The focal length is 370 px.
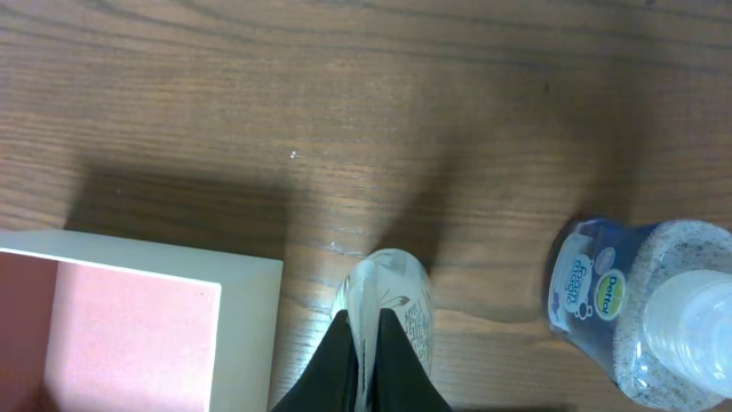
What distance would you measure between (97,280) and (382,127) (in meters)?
0.255

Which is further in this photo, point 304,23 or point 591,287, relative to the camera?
point 304,23

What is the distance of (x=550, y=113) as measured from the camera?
0.253m

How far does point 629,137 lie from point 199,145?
1.007 feet

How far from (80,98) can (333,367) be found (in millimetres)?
346

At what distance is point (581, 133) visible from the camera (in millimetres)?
250

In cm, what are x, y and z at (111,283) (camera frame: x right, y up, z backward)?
(-19.9, -6.3, -29.2)

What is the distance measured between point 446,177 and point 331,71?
11.5cm

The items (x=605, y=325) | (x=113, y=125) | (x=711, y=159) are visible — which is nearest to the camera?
(x=605, y=325)

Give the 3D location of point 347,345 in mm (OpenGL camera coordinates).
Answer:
(-3, -28, -73)

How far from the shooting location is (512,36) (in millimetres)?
257

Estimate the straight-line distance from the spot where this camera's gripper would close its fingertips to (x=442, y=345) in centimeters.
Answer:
18.4

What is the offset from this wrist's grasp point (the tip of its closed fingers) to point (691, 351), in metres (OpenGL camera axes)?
(0.114, -0.016, -0.033)

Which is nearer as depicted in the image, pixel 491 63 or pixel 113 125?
pixel 491 63

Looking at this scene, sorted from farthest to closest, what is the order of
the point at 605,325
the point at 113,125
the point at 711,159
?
the point at 113,125 > the point at 711,159 > the point at 605,325

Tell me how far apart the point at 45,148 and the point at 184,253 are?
0.168 metres

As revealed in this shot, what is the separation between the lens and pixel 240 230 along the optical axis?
0.279 meters

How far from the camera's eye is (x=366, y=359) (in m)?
0.069

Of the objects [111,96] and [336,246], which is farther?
[111,96]

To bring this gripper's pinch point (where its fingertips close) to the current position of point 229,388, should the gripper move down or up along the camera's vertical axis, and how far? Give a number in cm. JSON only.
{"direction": "down", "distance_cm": 6.5}

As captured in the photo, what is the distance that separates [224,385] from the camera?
0.196 meters

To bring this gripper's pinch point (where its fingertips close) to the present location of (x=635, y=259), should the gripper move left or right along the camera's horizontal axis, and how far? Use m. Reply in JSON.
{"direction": "right", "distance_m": 0.119}

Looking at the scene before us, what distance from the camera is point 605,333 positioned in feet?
0.545

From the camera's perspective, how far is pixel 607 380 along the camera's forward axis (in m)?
0.244

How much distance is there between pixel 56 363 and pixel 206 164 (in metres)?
0.203

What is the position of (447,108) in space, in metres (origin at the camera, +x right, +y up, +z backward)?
(0.060, 0.068, -0.262)

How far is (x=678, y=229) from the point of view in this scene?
0.504ft
